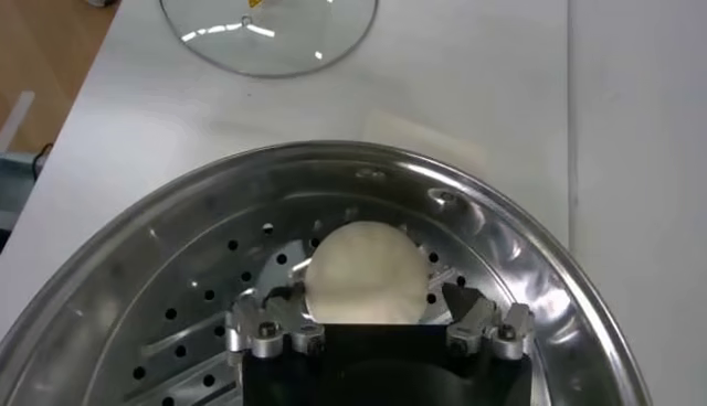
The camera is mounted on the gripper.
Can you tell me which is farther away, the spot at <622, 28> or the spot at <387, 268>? the spot at <622, 28>
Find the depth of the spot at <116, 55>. 16.9 inches
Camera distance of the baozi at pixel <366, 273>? 8.2 inches
